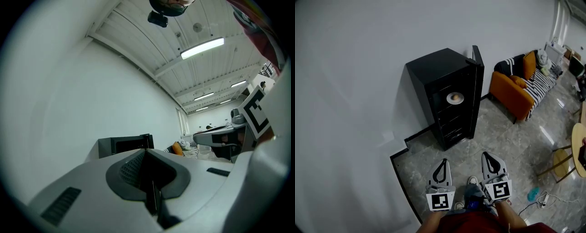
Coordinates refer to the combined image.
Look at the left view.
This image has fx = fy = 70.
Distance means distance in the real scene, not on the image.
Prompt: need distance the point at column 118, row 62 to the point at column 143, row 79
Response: About 0.84 m.

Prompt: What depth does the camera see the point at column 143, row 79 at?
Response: About 1.88 m.

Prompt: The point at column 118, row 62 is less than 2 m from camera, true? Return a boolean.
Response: True

